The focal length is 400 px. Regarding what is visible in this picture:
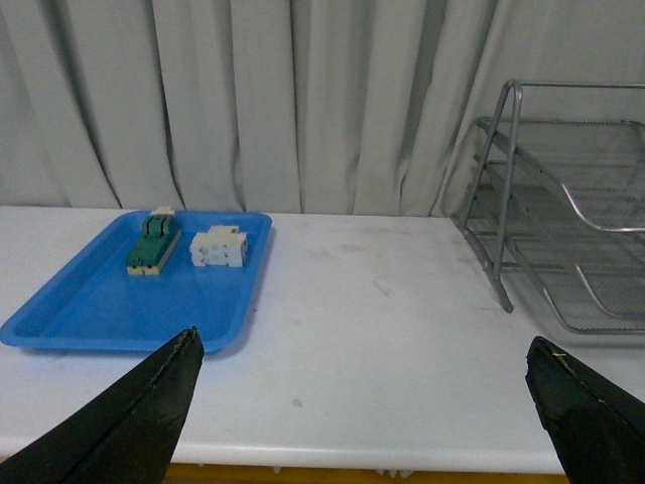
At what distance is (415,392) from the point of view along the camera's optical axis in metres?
0.41

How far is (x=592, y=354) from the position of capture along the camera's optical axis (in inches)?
18.25

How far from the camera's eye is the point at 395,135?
65.8 cm

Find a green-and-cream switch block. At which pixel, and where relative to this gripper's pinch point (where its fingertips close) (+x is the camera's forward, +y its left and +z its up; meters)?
(154, 245), offset (0.502, 0.261, 0.025)

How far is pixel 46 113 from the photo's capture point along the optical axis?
0.65 metres

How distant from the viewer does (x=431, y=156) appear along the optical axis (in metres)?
0.68

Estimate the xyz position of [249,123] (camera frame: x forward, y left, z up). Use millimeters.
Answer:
(653, 118, 202)

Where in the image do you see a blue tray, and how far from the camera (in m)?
(91, 313), 0.512 m

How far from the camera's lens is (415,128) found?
2.194ft

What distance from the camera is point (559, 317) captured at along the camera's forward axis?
17.34 inches

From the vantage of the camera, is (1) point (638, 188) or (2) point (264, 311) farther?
(1) point (638, 188)

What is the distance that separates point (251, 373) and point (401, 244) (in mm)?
349

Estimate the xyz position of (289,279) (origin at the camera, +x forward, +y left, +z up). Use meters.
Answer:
(0.581, 0.047, -0.046)

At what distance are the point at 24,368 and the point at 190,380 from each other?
1.503ft

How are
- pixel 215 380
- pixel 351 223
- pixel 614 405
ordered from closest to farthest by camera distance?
1. pixel 614 405
2. pixel 215 380
3. pixel 351 223

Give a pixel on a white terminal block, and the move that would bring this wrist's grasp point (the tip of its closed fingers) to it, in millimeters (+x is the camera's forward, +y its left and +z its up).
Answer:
(220,247), offset (491, 159, 22)

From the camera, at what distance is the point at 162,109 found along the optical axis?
0.66 meters

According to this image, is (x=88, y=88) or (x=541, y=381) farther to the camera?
(x=88, y=88)

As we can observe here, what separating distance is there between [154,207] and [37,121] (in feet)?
0.76

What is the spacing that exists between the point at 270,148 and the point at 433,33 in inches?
12.01
